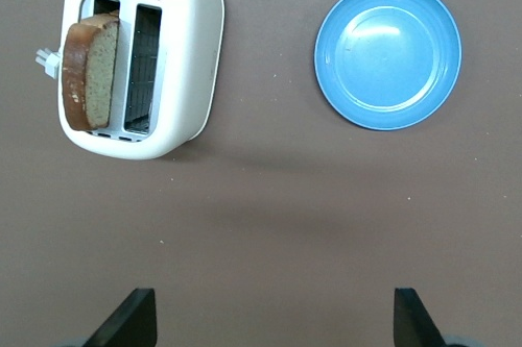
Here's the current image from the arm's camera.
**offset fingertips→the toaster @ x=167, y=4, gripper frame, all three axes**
Move 12.2 centimeters left, 17.8 centimeters up and 24.6 centimeters forward.

